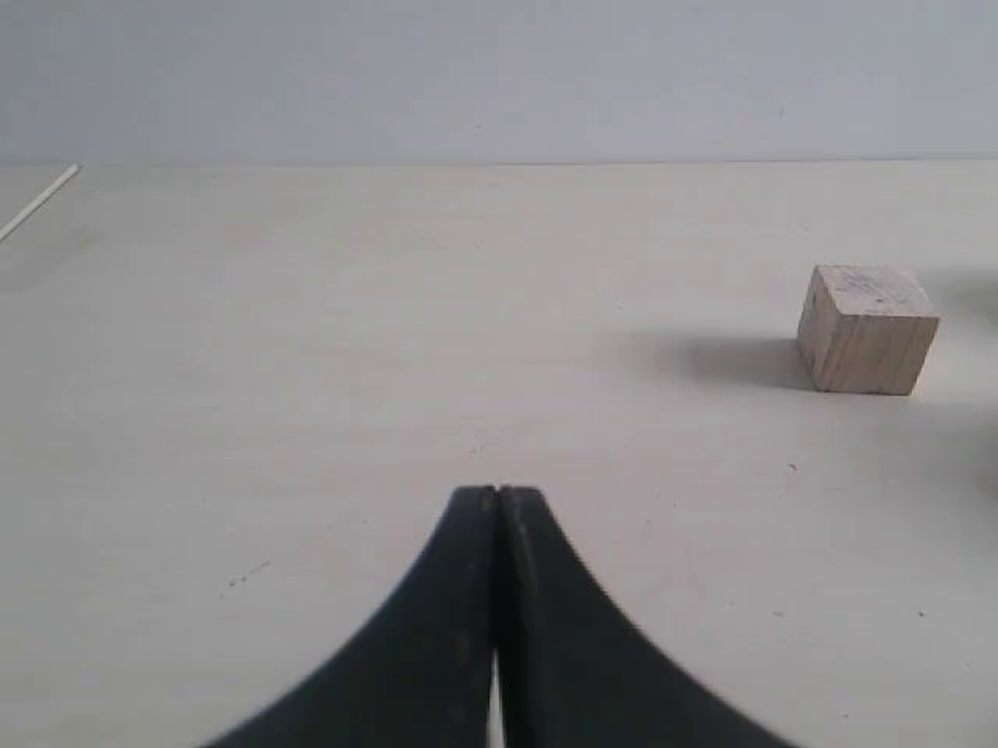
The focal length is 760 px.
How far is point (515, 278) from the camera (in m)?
0.513
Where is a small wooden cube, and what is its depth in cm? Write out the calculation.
Position in the image: (866, 328)
Endpoints: (797, 326), (936, 334)
Size in the image = sqrt((936 - 797)^2 + (334 - 326)^2) = 139 px
Physical size: about 7.2 cm
Depth = focal length * physical size / size in the image = 760 * 7.2 / 139 = 39.4 cm
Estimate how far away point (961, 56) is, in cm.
60.6
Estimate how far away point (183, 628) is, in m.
0.302
